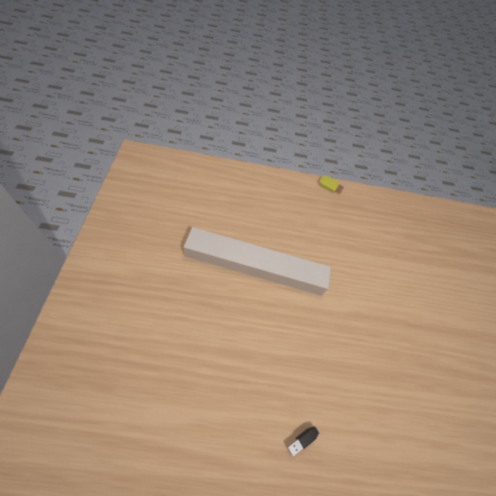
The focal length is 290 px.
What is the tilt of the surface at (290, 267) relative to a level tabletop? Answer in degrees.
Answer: 0
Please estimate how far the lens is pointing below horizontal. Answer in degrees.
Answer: 59
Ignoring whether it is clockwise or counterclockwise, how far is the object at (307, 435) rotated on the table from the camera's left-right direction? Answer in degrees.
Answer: 32
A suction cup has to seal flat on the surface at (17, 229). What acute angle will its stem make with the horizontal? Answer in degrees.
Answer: 0
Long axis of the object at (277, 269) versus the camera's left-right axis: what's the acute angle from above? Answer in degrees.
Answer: 14
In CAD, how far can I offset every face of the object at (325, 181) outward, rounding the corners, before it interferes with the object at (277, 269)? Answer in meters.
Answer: 0.143
